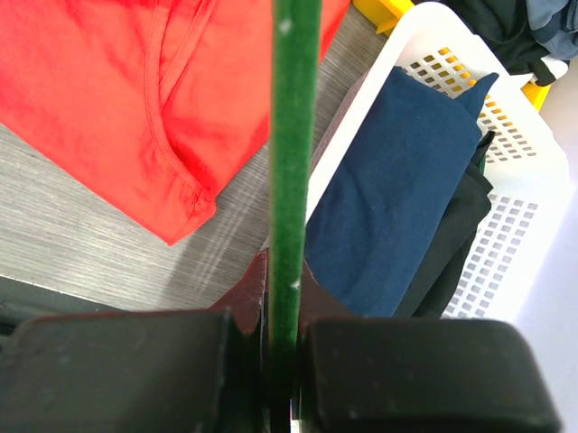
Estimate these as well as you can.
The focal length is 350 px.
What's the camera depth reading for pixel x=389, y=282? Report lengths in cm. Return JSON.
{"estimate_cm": 25.4}
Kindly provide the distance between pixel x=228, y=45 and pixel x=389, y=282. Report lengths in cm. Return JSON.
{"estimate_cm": 23.0}
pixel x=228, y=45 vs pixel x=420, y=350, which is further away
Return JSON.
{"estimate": "pixel x=228, y=45"}
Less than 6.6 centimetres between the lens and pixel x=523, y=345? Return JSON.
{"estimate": true}
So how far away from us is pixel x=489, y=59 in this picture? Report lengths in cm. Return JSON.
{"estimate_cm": 27.6}
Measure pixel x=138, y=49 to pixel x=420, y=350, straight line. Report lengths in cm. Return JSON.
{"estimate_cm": 29.3}
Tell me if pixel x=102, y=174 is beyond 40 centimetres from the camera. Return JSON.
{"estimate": false}
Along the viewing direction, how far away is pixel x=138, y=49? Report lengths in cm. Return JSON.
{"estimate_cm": 26.0}
